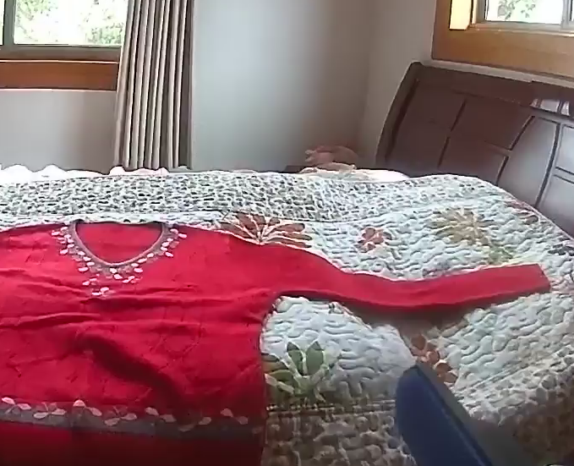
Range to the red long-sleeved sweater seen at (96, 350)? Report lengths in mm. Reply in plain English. The estimated depth of the red long-sleeved sweater seen at (96, 350) from the camera is 558 mm.
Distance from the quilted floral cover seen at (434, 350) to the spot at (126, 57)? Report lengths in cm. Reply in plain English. Measured in 3D, the distance from the spot at (126, 57) to the quilted floral cover seen at (434, 350) is 199.4 cm.
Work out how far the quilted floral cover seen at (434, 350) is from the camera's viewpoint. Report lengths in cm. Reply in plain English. Looking through the camera, the quilted floral cover seen at (434, 350) is about 69.0 cm away.
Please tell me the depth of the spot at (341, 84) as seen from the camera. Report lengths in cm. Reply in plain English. The spot at (341, 84) has a depth from the camera of 272.4 cm.
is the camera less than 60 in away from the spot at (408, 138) No.
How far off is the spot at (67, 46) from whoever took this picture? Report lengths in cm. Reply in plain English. The depth of the spot at (67, 46) is 227.9 cm.
